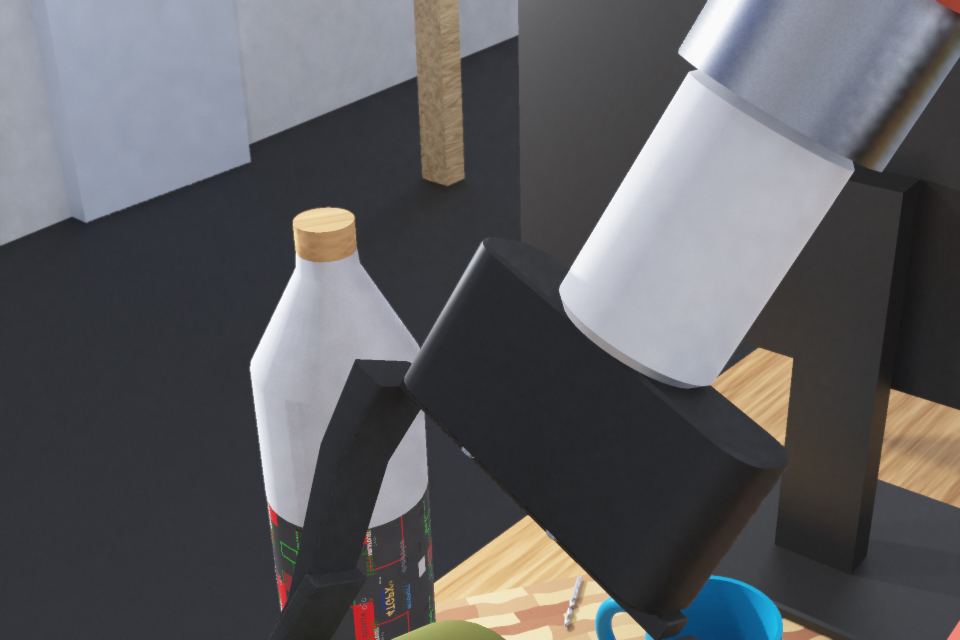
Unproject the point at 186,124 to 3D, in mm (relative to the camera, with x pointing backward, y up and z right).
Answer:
(-3803, 573, -860)

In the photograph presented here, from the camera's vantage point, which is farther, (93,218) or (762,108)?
(93,218)

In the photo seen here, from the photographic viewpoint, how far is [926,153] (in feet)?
2.412

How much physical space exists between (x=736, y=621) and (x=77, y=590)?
5.673 feet

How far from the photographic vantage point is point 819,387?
0.810 metres

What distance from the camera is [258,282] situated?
3283 mm

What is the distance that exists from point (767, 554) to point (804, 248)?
0.222 meters

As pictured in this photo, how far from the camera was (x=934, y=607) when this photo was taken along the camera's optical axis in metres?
0.822

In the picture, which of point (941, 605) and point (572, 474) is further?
point (941, 605)

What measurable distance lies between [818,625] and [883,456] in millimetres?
218

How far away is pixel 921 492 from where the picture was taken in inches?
37.30

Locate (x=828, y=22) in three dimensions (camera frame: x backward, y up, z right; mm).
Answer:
(-279, 64, 75)

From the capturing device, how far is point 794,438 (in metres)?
0.837

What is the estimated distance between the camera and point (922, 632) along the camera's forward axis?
802mm

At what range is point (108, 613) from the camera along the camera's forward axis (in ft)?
7.155

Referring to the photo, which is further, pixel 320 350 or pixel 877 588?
pixel 877 588

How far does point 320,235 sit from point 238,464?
2.009 metres

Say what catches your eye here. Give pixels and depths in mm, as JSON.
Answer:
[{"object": "bottle", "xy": [301, 408], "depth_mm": 636}]
